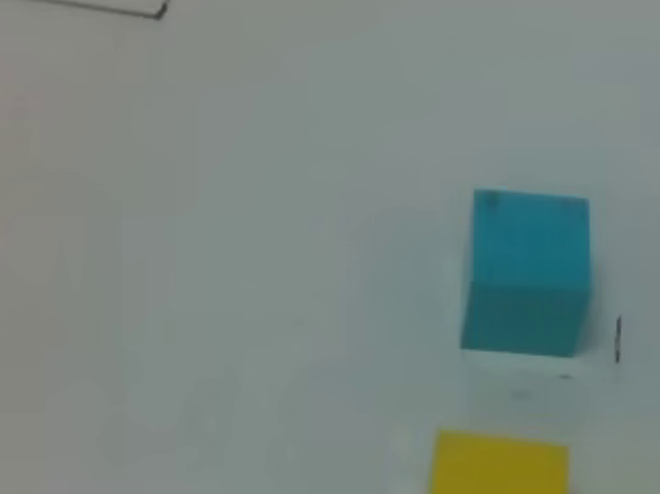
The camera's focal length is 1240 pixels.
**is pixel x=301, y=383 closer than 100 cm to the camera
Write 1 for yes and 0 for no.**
1

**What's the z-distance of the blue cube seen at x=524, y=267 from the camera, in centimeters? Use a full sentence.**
Along the camera's viewing axis, the blue cube seen at x=524, y=267 is 40.7 cm out.

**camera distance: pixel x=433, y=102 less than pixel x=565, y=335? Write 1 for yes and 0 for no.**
0

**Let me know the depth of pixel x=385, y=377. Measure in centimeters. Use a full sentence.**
Relative to the camera, pixel x=385, y=377 sits at a depth of 42.2 cm.

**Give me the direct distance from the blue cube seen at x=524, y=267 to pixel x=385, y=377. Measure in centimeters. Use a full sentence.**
The direct distance between the blue cube seen at x=524, y=267 and pixel x=385, y=377 works out to 6.1 cm.

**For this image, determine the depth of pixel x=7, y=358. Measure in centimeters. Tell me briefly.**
The camera is separated from pixel x=7, y=358 by 42.8 cm.

